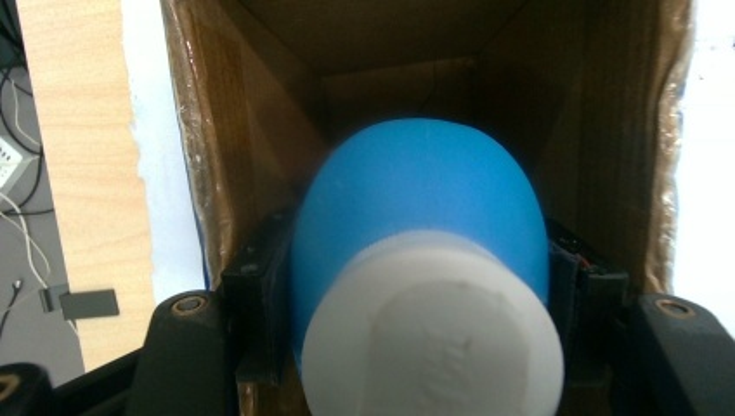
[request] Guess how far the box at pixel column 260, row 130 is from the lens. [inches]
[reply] Depth: 4.5in.
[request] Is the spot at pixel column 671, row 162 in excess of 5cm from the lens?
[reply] yes
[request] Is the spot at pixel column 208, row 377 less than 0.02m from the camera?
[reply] no
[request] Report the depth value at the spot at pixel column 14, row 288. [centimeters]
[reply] Its depth is about 100.7cm.
